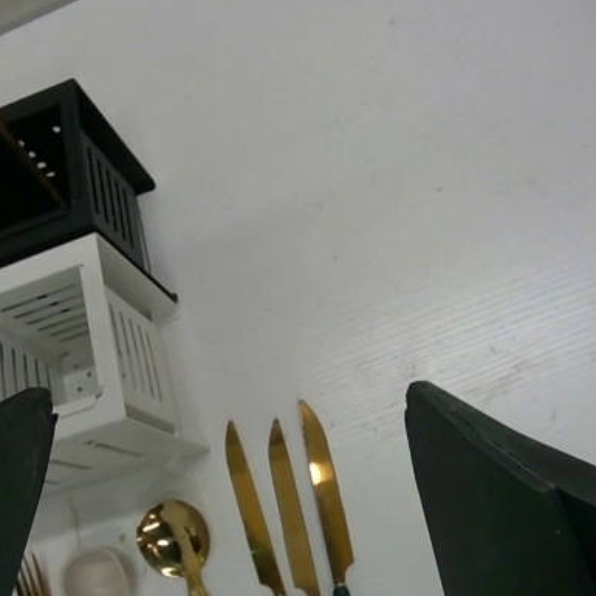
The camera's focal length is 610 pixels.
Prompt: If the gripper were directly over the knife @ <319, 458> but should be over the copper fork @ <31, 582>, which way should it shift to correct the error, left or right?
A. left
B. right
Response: A

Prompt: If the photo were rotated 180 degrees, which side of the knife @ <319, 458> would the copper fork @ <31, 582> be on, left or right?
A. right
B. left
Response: A

